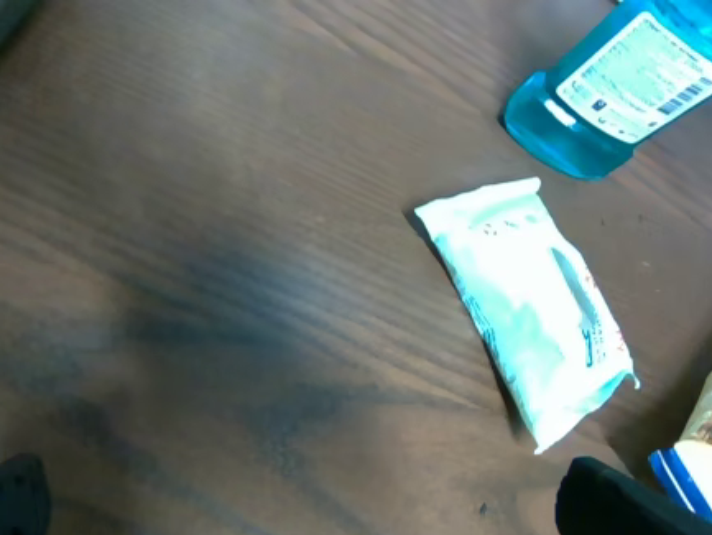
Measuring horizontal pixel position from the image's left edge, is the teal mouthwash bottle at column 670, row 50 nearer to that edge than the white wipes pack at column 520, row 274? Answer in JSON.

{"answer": "no"}

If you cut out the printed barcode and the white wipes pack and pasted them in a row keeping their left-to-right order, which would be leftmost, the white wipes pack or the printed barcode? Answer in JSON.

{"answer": "the white wipes pack"}

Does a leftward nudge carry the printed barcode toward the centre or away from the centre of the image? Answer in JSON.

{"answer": "toward the centre"}

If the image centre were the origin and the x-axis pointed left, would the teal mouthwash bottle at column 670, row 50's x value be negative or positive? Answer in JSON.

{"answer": "negative"}

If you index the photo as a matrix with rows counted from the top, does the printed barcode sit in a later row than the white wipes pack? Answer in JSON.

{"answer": "no"}

